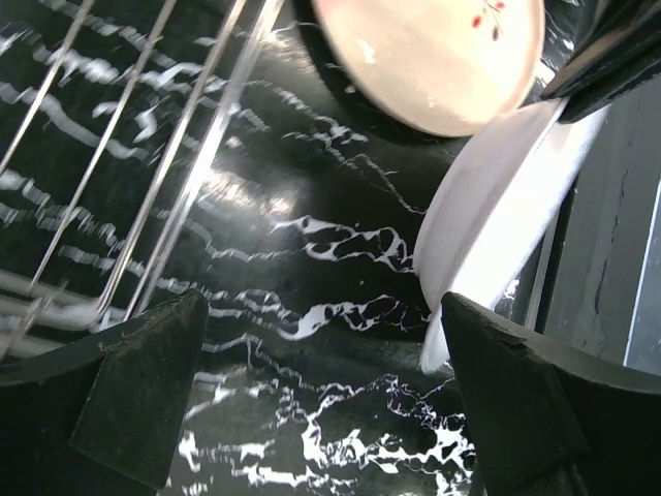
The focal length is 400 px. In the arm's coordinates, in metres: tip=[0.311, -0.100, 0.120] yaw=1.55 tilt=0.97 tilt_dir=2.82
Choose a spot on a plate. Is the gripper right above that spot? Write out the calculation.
Plate: at (444, 64)
Going straight down, the gripper lands at: (258, 288)
Offset right in the image ~ 0.134 m
Offset up in the image ~ 0.165 m
Image right, in the arm's axes = (cos(yaw), sin(yaw)) = (cos(1.55), sin(1.55)) = (0.021, 1.000)
Image up, in the arm's axes = (-sin(yaw), cos(yaw)) = (-1.000, 0.021)
Move = offset right * image right + offset up * image up = 0.134 * (0.021, 1.000) + 0.165 * (-1.000, 0.021) = (-0.162, 0.137) m
New position = tip + move = (0.311, -0.100) + (-0.162, 0.137) = (0.149, 0.037) m
Distance to move = sqrt((-0.162)**2 + 0.137**2) = 0.212 m
Lined up (within 0.02 m)? 0.212 >= 0.02, so no
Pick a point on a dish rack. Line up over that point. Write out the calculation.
Dish rack: at (35, 302)
Going straight down, the gripper lands at: (258, 288)
Offset right in the image ~ -0.114 m
Offset up in the image ~ -0.005 m
Image right, in the arm's axes = (cos(yaw), sin(yaw)) = (cos(1.55), sin(1.55)) = (0.021, 1.000)
Image up, in the arm's axes = (-sin(yaw), cos(yaw)) = (-1.000, 0.021)
Move = offset right * image right + offset up * image up = -0.114 * (0.021, 1.000) + (-0.005) * (-1.000, 0.021) = (0.003, -0.114) m
New position = tip + move = (0.311, -0.100) + (0.003, -0.114) = (0.314, -0.214) m
Distance to move = sqrt(0.003**2 + (-0.114)**2) = 0.114 m
Lined up before the move (within 0.02 m)? 0.114 >= 0.02, so no
